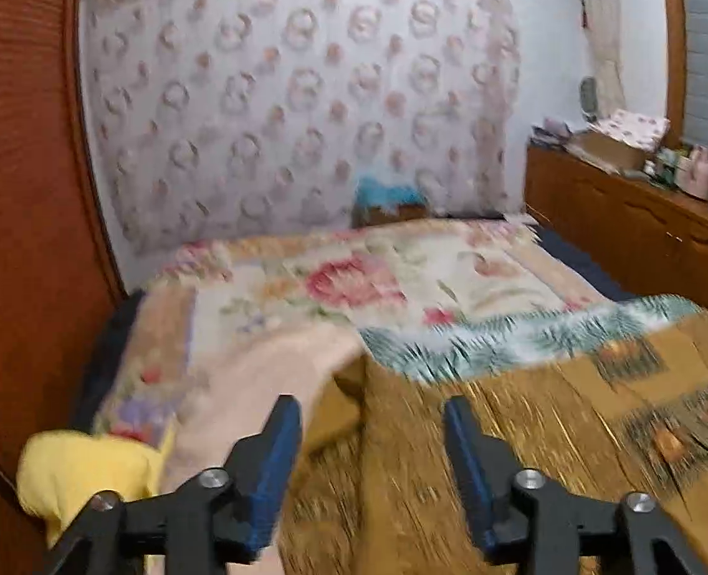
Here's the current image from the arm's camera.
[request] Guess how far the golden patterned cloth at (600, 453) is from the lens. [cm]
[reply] 21.4 centimetres from the camera.
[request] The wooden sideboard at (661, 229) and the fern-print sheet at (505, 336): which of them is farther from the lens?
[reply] Looks like the wooden sideboard.
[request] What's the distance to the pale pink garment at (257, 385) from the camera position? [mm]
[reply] The pale pink garment at (257, 385) sits about 267 millimetres away.
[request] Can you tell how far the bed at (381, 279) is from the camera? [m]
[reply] Roughly 1.038 metres from the viewpoint.
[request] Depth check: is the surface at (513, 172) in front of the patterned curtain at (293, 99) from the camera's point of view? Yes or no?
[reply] No.
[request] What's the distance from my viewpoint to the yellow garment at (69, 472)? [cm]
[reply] Somewhere near 28.2 centimetres.
